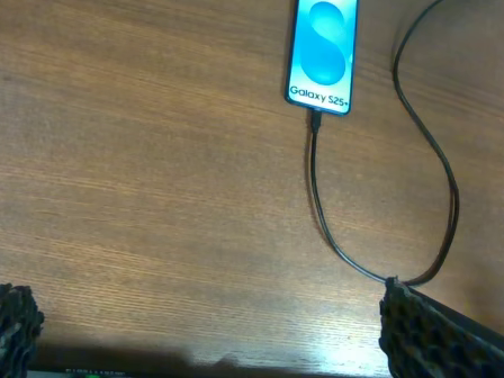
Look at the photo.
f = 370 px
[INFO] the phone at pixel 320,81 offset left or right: 116 mm to the right
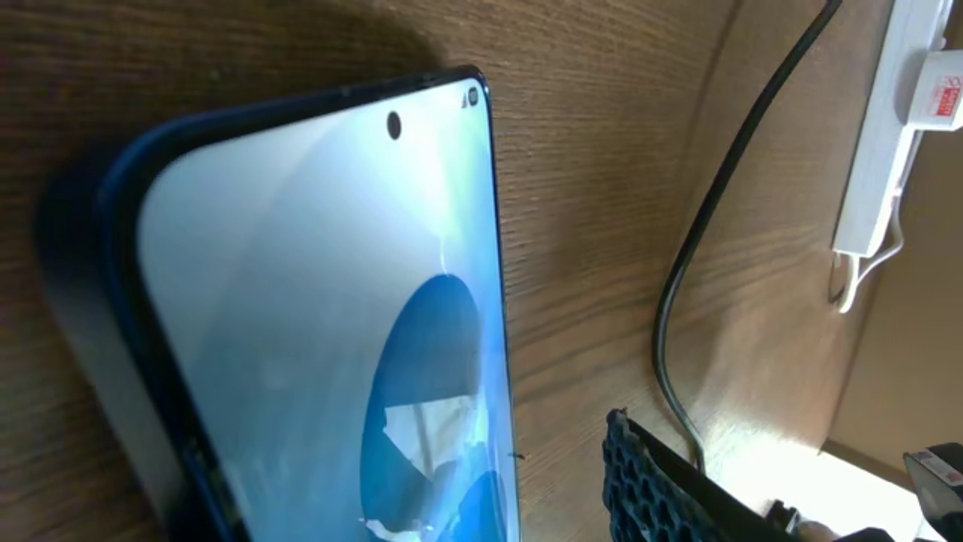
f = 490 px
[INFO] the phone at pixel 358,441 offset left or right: 19 mm to the left
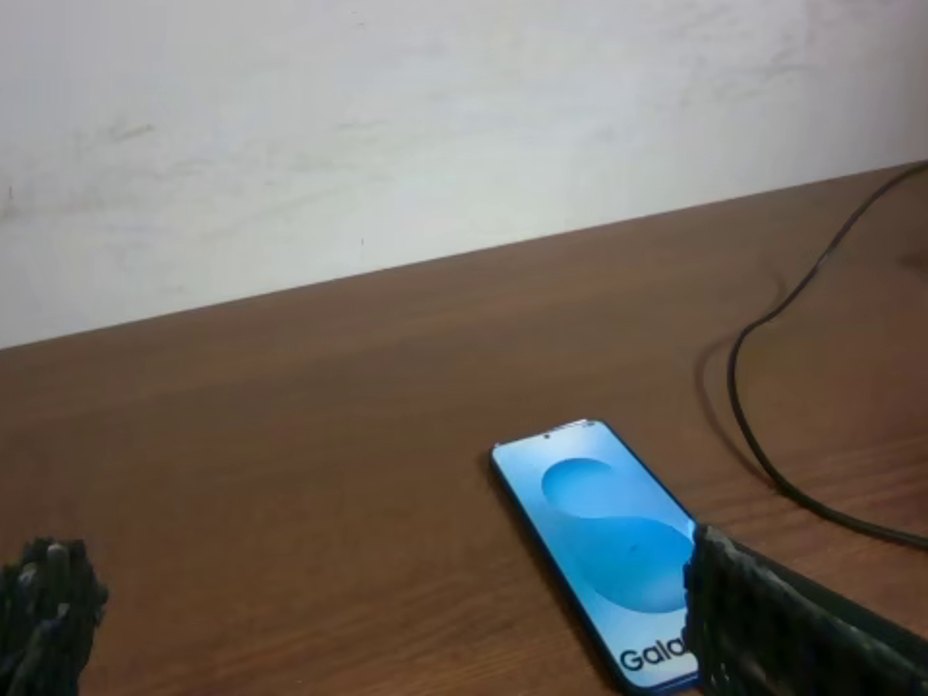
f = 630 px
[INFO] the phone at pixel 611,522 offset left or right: 108 mm to the right
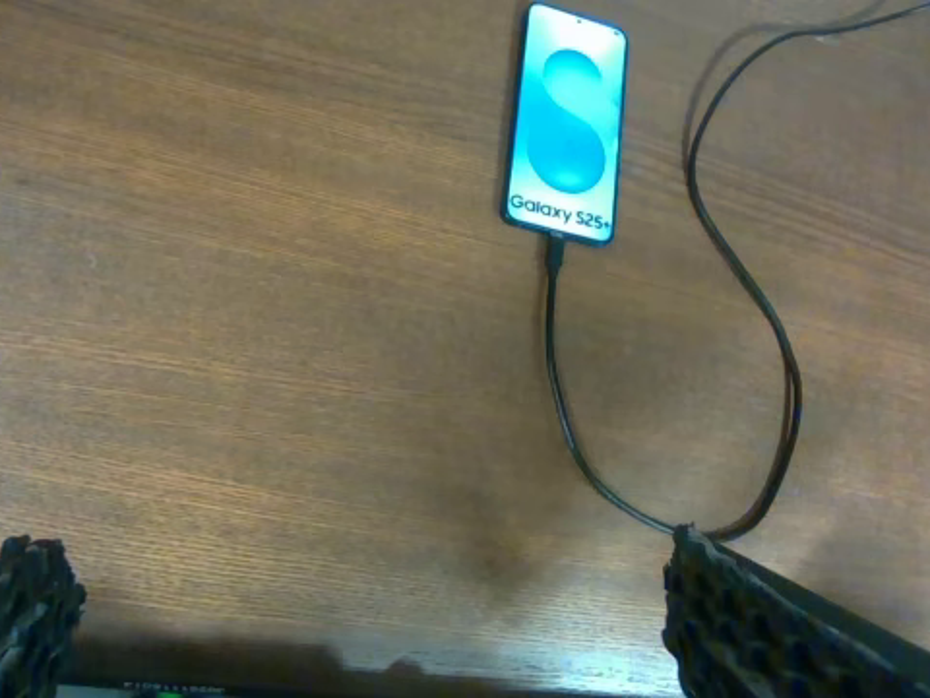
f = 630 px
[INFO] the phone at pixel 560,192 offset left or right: 116 mm to the right
